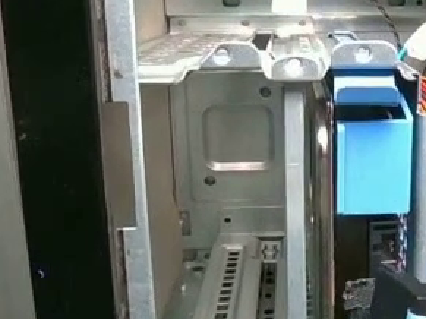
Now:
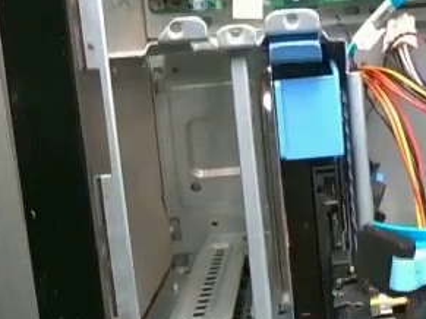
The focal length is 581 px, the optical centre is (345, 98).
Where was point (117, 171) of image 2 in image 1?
[143, 220]
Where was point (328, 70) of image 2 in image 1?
[400, 114]
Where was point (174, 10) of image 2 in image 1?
out of view
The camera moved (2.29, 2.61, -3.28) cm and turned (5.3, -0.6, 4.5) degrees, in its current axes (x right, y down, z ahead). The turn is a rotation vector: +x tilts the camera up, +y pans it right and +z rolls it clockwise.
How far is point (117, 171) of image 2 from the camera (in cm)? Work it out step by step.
Same point in image 1: (143, 220)
Lens distortion: small
With the camera's turn undone = (143, 220) rotated by (-5.3, 0.6, -4.5) degrees = (157, 293)
Shift in y = 293 - 171 = 122 px
Pixels from centre = 293 - 98 = 195 px
Depth = (focal length × move down - pixels from centre × move ahead) / shift = (581 × 2.61 - 195 × (-3.28)) / 122 = (1516.41 - (-639.6)) / 122 = 2156.01 / 122 = 17.7 cm
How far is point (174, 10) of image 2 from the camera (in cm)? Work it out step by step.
Same point in image 1: out of view, so can't triangulate
Depth by eye ≈ 31.7 cm
